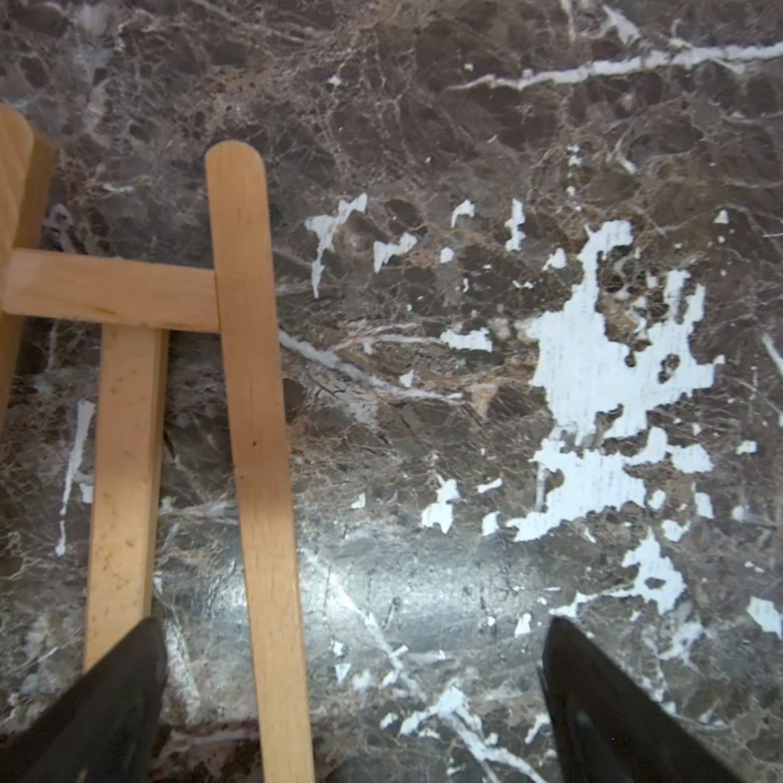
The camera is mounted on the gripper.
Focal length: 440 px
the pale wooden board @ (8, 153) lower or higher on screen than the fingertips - higher
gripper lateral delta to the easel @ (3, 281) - 10.4 cm left
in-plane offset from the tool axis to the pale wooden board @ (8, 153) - 10.1 cm left, 8.8 cm up
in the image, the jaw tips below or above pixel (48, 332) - below
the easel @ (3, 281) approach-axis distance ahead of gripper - 6.9 cm
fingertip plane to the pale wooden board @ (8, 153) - 8.1 cm
